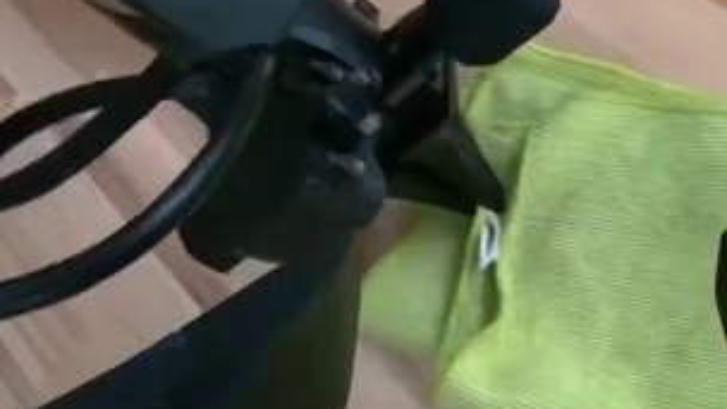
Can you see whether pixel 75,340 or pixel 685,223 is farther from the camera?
pixel 75,340
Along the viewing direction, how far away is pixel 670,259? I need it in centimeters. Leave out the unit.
30.1
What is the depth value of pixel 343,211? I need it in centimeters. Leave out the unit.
25.1
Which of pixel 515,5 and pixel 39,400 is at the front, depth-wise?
pixel 515,5
